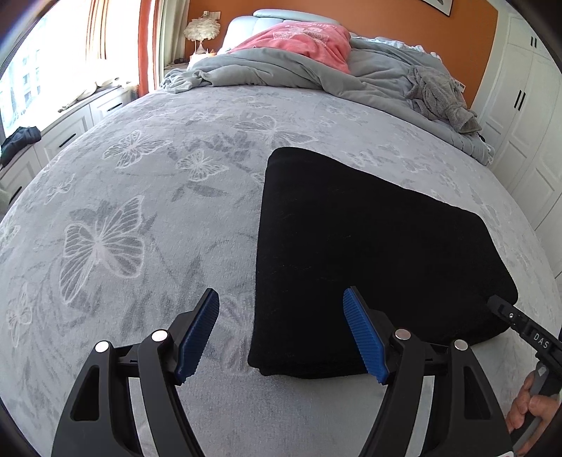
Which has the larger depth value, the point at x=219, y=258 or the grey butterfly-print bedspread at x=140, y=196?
The grey butterfly-print bedspread at x=140, y=196
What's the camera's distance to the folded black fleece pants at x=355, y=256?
6.4 inches
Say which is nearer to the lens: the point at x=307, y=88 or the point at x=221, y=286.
The point at x=221, y=286
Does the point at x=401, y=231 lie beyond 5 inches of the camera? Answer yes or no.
Yes
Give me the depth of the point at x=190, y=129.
13.1 inches
